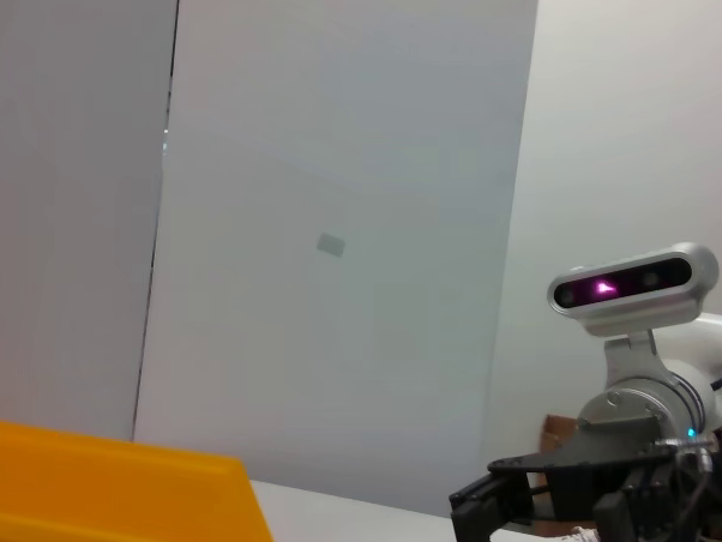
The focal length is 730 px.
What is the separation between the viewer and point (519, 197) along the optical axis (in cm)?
269.5

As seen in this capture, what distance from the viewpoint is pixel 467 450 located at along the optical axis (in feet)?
2.793

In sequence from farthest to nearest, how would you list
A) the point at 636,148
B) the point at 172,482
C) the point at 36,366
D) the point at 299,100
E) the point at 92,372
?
the point at 636,148, the point at 299,100, the point at 92,372, the point at 36,366, the point at 172,482

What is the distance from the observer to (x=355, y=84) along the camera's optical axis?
822mm

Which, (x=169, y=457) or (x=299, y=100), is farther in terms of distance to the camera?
(x=299, y=100)

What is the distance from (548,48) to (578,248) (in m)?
0.730

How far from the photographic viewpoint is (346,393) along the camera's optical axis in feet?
2.774

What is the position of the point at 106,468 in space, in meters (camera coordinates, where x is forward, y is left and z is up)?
(0.488, 0.169, -0.131)

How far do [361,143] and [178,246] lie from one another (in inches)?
9.43

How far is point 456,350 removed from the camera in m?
0.844

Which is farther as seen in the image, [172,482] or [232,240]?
[232,240]

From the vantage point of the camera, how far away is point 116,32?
69.5 centimetres

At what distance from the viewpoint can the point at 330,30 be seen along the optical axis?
0.817 metres

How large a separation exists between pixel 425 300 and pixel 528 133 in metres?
1.980

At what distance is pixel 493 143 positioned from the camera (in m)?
0.830

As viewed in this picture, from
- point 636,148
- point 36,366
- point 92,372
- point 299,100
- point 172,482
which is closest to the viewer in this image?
point 172,482

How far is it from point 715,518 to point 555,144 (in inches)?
52.41

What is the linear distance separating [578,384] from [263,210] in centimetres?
226.1

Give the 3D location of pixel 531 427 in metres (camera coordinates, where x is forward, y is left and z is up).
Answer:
(2.812, -0.652, -0.599)

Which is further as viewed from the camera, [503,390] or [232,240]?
[503,390]

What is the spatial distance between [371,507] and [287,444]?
13.9 centimetres

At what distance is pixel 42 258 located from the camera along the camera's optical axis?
0.625 meters

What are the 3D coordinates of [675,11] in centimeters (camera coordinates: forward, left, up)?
(260.8, -110.9, 91.7)
